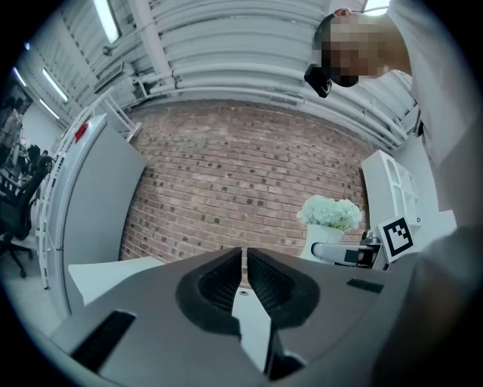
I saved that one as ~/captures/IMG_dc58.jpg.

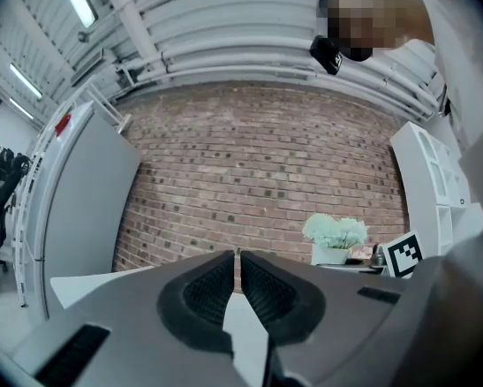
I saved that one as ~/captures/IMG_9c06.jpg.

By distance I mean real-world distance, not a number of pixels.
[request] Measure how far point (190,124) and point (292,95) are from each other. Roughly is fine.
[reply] 0.98 m.
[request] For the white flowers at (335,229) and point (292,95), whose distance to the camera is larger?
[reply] Point (292,95).
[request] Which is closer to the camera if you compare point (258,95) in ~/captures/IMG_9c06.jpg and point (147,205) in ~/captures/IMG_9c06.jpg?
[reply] Point (147,205) in ~/captures/IMG_9c06.jpg.
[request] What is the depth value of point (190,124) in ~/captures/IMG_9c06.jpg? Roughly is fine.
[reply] 0.99 m.
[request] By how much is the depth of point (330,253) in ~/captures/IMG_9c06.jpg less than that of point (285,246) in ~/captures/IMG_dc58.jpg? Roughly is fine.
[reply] 0.49 m.
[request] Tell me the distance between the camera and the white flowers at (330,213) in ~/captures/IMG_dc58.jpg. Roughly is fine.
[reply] 0.17 m.
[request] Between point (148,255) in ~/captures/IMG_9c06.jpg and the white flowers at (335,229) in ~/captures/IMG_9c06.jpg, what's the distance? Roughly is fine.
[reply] 0.98 m.
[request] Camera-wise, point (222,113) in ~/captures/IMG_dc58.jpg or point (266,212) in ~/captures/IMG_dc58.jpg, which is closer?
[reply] Point (266,212) in ~/captures/IMG_dc58.jpg.
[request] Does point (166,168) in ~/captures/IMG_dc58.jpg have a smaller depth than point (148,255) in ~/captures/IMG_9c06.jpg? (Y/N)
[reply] N.
